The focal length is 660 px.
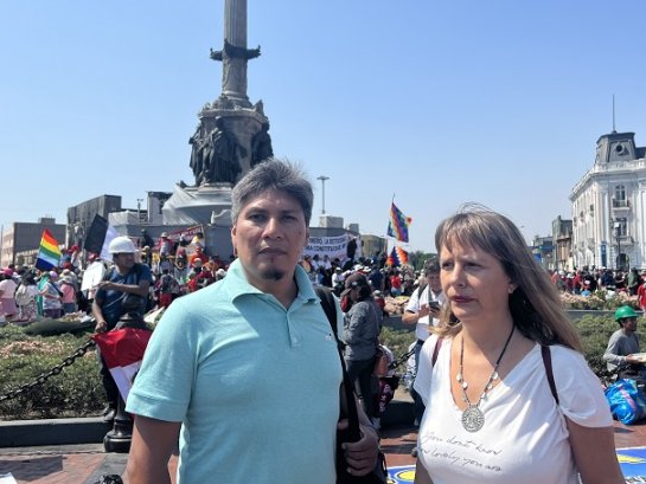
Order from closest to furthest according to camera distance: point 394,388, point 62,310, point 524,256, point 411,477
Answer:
point 524,256 → point 411,477 → point 394,388 → point 62,310

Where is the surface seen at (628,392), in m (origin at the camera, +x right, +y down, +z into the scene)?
(3.55, 1.75, 7.42)

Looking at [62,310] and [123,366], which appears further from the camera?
[62,310]

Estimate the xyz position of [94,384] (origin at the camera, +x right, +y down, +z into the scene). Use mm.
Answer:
(-2655, 1655, 7803)

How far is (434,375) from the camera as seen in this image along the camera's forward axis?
2.55 m

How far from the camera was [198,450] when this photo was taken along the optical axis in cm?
216

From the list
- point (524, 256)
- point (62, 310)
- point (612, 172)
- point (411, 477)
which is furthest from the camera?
point (612, 172)

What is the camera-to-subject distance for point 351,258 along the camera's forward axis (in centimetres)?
2568

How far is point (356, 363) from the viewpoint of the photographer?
22.1 feet

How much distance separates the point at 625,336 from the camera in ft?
26.0

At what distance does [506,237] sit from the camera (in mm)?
2365

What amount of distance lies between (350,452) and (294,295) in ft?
1.99

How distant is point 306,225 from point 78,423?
5335mm

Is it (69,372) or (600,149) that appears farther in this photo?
(600,149)

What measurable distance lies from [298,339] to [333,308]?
16.8 inches

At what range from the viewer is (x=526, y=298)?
2424mm

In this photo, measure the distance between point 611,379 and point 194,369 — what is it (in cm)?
798

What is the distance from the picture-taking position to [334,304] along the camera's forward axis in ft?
8.78

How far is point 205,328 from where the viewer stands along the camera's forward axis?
85.4 inches

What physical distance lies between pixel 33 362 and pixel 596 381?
8.23 m

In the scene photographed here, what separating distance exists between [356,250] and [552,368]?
82.0 ft

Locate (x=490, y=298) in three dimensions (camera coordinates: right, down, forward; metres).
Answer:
(0.61, 0.21, 2.36)

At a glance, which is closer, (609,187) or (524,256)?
(524,256)
